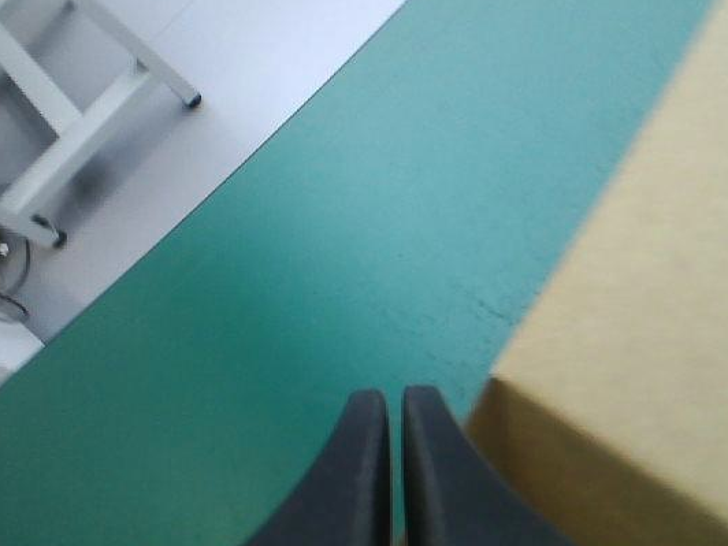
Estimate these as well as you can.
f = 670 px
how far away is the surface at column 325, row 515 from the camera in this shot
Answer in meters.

0.079 m

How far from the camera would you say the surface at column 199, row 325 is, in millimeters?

540 mm

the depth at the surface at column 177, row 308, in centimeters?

55.9 cm

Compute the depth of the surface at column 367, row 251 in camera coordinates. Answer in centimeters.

49.9 cm

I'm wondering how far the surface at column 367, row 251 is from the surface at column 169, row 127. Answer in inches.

50.1 in

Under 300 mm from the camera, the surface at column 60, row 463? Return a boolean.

false

